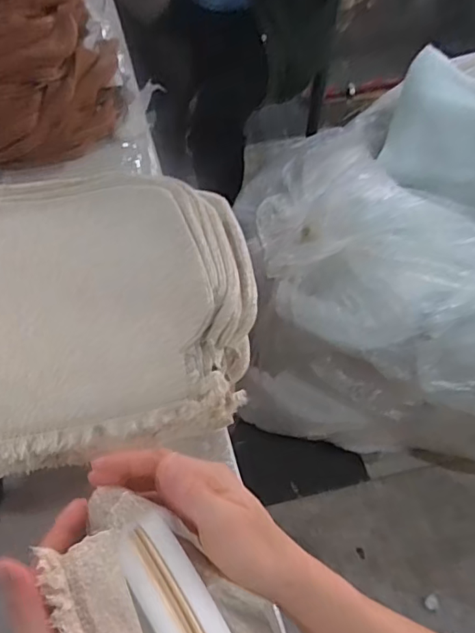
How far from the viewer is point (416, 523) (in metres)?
1.327

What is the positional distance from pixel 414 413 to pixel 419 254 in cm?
32.6

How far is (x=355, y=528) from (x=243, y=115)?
1.112 m

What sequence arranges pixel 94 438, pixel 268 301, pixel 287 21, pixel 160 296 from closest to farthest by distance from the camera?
pixel 94 438, pixel 160 296, pixel 268 301, pixel 287 21

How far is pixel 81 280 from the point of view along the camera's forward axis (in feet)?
1.808

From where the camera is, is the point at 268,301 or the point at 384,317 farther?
the point at 268,301

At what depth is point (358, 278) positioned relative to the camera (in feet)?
3.435

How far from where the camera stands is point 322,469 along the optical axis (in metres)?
1.388

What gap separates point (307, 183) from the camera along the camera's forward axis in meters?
1.280

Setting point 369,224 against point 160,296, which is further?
point 369,224

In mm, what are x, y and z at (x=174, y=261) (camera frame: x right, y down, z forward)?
(-69, -51, 557)

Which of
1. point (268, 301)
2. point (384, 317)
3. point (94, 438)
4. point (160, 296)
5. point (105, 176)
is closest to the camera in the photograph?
point (94, 438)

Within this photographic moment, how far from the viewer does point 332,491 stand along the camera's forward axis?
54.01 inches

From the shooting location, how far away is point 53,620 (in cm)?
27.1

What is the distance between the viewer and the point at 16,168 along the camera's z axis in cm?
82.5

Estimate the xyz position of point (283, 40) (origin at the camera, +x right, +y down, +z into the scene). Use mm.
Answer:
(92, -651, 1505)

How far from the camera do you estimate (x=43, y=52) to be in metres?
0.776

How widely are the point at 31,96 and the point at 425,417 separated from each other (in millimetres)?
940

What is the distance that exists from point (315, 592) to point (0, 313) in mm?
396

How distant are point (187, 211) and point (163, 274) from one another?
0.081 meters

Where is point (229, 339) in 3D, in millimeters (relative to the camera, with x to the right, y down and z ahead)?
(-11, 27, 534)

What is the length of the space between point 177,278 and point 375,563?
1081 mm
